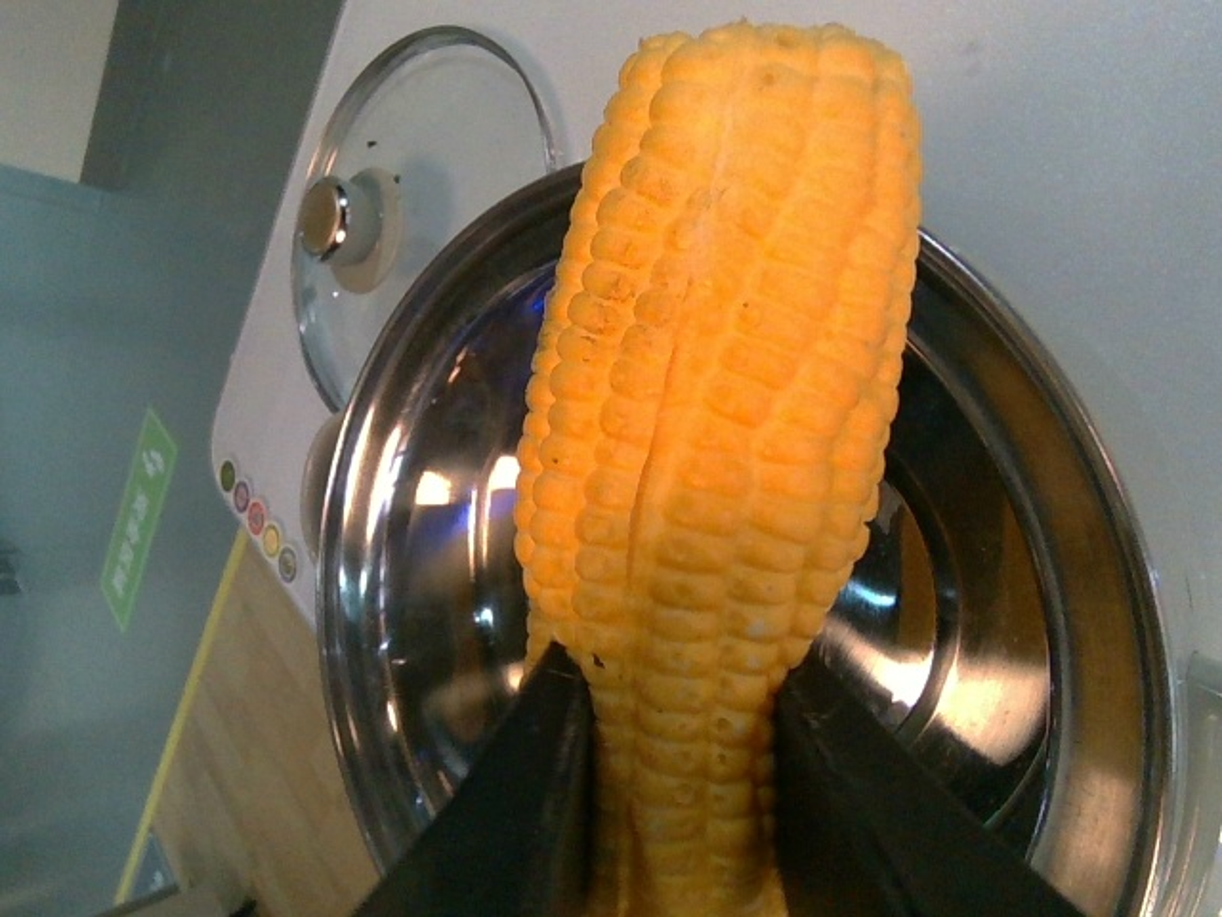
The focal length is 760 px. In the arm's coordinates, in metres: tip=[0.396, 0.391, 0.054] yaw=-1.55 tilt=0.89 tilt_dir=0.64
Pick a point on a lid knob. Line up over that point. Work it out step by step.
Lid knob: pixel (337, 218)
Going straight down, the gripper lands at: (947, 616)
Offset right in the picture ≈ -0.285 m
Offset up in the picture ≈ 0.197 m
Picture right, in the arm's axes = (cos(yaw), sin(yaw)) = (cos(-1.55), sin(-1.55)) = (0.021, -1.000)
Picture up, in the arm's axes = (-sin(yaw), cos(yaw)) = (1.000, 0.021)
Move = offset right * picture right + offset up * picture up = -0.285 * (0.021, -1.000) + 0.197 * (1.000, 0.021) = (0.191, 0.289) m
Target = tip + move = (0.396, 0.391) + (0.191, 0.289) = (0.587, 0.680) m
Length of the move = sqrt(0.191^2 + 0.289^2) = 0.346 m
Already lined up (within 0.02 m)? 0.346 >= 0.02, so no
